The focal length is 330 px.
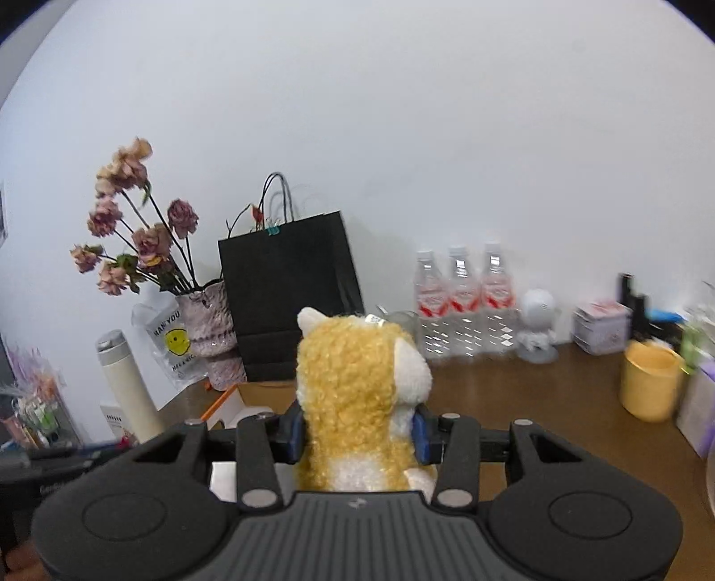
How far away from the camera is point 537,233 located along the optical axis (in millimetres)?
548

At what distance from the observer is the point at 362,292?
2.196 ft

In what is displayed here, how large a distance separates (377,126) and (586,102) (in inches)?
16.80

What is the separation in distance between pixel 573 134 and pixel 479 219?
271mm

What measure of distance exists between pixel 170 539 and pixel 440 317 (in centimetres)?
58.9

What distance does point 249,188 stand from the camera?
0.635m

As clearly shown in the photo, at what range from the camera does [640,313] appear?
454 mm

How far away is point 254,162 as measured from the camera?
2.011 ft

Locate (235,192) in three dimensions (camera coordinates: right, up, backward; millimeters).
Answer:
(-266, 280, -645)

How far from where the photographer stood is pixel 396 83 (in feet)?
1.650

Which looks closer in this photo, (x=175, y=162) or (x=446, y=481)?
(x=446, y=481)

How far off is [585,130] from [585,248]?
0.779ft

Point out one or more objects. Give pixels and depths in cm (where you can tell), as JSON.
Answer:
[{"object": "yellow cup", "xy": [650, 387]}, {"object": "yellow-and-white plush toy", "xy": [358, 393], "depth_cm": 10.3}, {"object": "white figurine", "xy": [539, 331], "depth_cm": 56.0}]

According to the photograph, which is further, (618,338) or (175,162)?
(175,162)

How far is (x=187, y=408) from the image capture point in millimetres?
654

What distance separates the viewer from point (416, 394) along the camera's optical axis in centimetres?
10.7

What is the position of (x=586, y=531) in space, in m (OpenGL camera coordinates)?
(0.039, -0.036, -0.039)

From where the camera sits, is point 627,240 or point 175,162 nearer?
point 627,240
